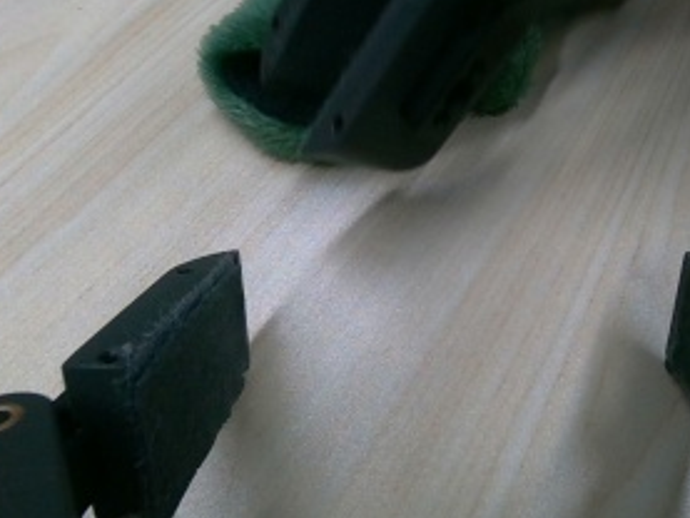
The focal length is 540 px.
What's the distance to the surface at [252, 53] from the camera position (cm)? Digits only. 13.0
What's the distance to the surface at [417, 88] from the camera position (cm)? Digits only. 9.0
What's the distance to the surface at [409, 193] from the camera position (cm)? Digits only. 12.1
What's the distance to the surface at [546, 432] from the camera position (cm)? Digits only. 9.5
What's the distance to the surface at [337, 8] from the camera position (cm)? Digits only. 10.9
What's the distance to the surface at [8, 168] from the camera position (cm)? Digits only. 13.5
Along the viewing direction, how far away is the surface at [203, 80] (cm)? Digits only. 14.2
